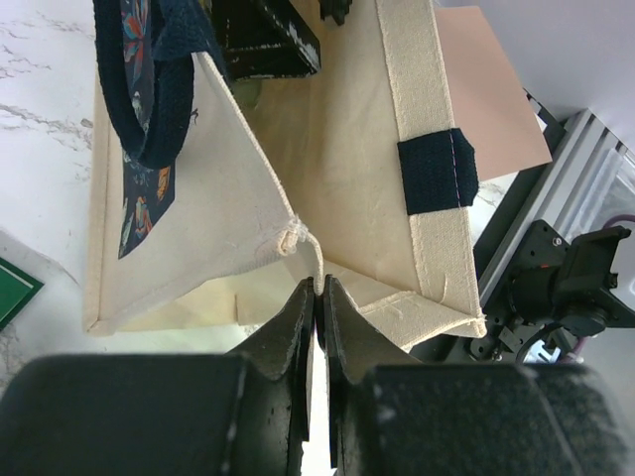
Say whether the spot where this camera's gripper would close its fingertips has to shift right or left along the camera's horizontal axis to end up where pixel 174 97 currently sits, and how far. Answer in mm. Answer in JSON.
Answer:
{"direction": "left", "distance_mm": 48}

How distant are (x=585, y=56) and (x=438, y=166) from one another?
49.0cm

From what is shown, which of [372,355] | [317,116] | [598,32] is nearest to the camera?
[372,355]

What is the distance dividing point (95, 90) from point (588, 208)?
604 millimetres

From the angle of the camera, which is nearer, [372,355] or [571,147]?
[372,355]

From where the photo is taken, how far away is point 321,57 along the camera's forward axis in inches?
9.28

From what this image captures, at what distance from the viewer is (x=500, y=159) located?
0.477 metres

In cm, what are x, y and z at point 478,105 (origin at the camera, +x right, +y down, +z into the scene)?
(19.5, -16.7, 48.4)

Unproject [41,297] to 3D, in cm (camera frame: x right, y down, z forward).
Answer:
(-23.4, 4.8, 31.9)

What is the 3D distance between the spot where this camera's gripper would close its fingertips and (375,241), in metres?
0.068

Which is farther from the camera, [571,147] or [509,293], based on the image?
[571,147]

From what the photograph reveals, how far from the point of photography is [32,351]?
311 mm

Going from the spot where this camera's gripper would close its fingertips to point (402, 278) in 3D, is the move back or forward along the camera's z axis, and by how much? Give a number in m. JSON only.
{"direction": "forward", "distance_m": 0.042}

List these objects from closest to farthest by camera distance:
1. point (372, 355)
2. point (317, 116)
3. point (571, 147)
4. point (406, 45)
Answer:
point (372, 355) → point (406, 45) → point (317, 116) → point (571, 147)

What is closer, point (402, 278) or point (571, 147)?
point (402, 278)

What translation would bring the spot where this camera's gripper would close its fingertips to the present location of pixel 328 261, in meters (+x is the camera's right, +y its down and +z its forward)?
(0.005, -0.005, 0.088)

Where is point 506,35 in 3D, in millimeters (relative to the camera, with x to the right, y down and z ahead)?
(260, -290, 547)

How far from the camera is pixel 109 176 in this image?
0.340 metres

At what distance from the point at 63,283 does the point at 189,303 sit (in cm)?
10.5

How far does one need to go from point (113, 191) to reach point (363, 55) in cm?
24.6

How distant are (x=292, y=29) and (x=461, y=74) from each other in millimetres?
371

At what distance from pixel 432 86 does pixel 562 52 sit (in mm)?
471

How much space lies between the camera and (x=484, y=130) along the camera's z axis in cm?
47.9

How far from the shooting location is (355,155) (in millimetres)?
222

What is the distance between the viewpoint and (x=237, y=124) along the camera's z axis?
0.123 meters

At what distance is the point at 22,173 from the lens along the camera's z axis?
331 millimetres

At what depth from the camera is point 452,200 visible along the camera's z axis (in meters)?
0.175
